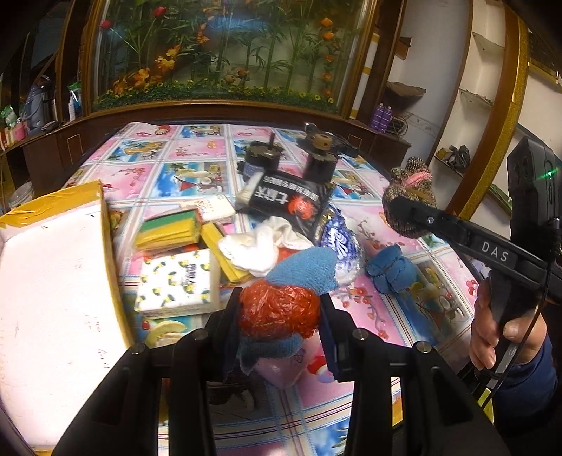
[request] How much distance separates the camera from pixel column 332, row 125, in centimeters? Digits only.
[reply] 135.4
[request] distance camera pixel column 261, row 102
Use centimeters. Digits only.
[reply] 118.0
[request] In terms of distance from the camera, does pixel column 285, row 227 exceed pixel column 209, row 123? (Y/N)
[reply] N
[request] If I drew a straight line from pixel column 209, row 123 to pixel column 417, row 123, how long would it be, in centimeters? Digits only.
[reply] 162.5
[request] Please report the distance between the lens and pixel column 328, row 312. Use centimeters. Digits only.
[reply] 9.1
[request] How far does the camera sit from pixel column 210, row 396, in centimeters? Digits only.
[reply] 12.5
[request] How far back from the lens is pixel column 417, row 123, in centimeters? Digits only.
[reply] 132.2
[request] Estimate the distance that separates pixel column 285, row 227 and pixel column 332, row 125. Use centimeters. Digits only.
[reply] 142.3
